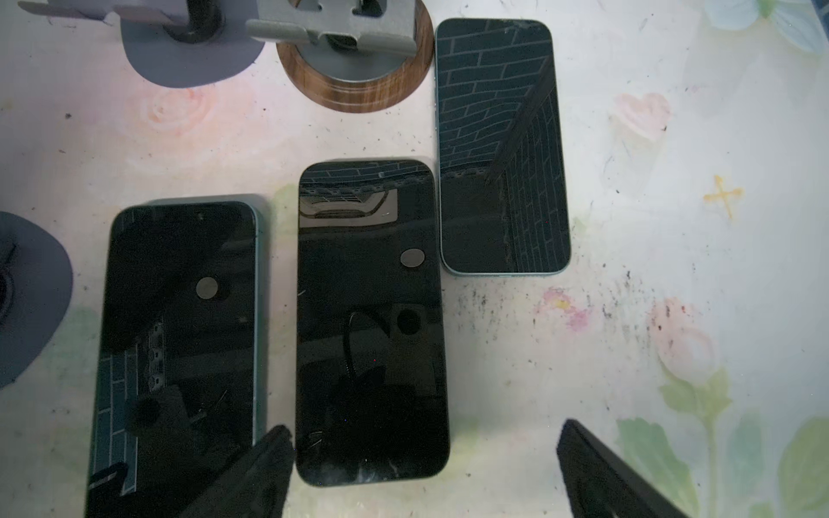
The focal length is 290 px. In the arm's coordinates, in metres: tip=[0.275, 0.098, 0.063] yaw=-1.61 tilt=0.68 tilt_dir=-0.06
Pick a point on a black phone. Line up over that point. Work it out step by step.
Black phone: pixel (371, 314)
Going straight down, the gripper lands at: (416, 405)
Gap right in the image ≈ -0.023 m
Gap up in the image ≈ 0.040 m
Image right, in the arm's axes = (cos(yaw), sin(yaw)) = (cos(-1.61), sin(-1.61)) = (-0.039, -0.999)
Image up, in the arm's axes = (-sin(yaw), cos(yaw)) = (0.999, -0.039)
Move = gap right × image right + gap up × image up = -0.023 × (-0.039, -0.999) + 0.040 × (0.999, -0.039) = (0.041, 0.021) m
Goal = tip + move = (0.275, 0.098) + (0.041, 0.021) = (0.316, 0.119) m
Length of the move = √(0.041² + 0.021²) = 0.046 m
Lined up already (within 0.02 m)? 0.046 ≥ 0.02, so no
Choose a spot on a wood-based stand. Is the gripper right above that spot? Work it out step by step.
Wood-based stand: pixel (354, 85)
Going straight down, the gripper lands at: (416, 405)
Gap right in the image ≈ -0.034 m
Gap up in the image ≈ 0.160 m
Image right, in the arm's axes = (cos(yaw), sin(yaw)) = (cos(-1.61), sin(-1.61)) = (-0.039, -0.999)
Image up, in the arm's axes = (-sin(yaw), cos(yaw)) = (0.999, -0.039)
Move = gap right × image right + gap up × image up = -0.034 × (-0.039, -0.999) + 0.160 × (0.999, -0.039) = (0.161, 0.028) m
Goal = tip + move = (0.275, 0.098) + (0.161, 0.028) = (0.436, 0.126) m
Length of the move = √(0.161² + 0.028²) = 0.163 m
Lined up (within 0.02 m)? 0.163 ≥ 0.02, so no
